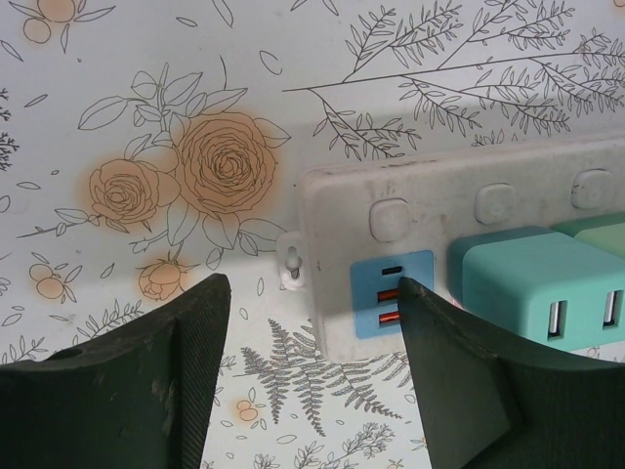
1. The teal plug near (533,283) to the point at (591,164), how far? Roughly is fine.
7 cm.
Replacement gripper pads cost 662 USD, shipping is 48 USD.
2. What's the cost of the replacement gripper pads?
662 USD
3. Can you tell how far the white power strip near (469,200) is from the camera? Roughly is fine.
14 cm.
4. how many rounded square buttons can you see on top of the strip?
Three
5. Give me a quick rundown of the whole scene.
A white power strip lies on a white surface printed with line-drawn flowers, leaves and orange patches. Its end socket is blue and open, and there's a teal block next to it with a greener one behind. Two dark gripper fingers come in from the bottom of the frame.
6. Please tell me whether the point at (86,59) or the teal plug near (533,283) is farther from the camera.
The point at (86,59).
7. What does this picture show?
A wrist-camera view of two dark gripper fingers over a white power strip with a blue socket and teal and green blocks, on a floral-patterned surface.
